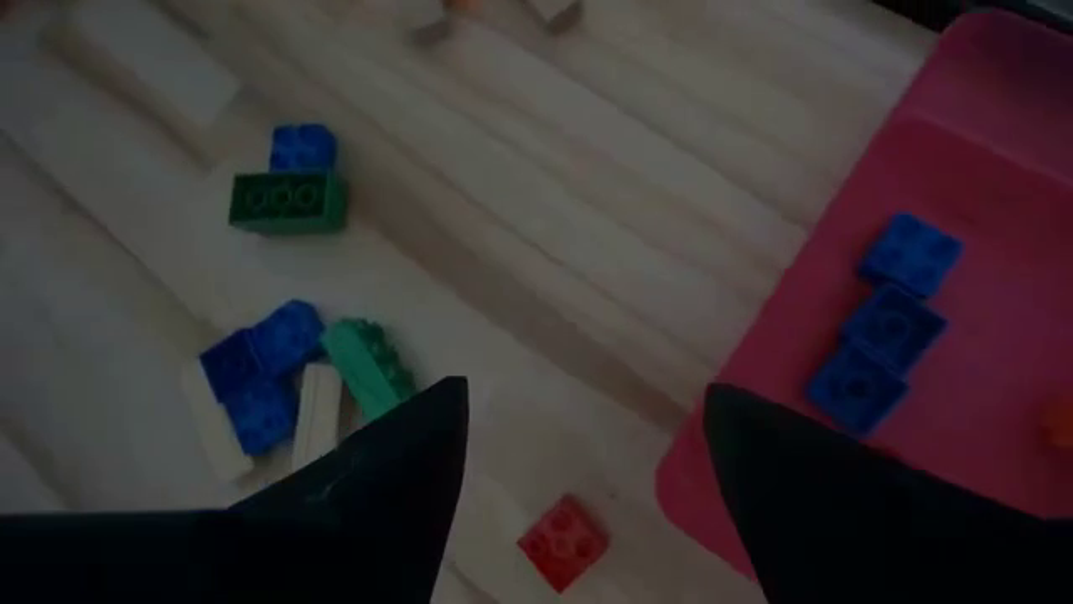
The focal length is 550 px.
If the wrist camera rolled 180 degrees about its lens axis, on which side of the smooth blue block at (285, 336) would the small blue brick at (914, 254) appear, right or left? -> left
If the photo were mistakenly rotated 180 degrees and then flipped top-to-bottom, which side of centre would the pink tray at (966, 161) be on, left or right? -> left
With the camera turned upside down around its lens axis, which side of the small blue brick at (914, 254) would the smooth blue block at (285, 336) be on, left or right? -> right
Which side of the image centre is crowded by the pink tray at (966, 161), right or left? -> right
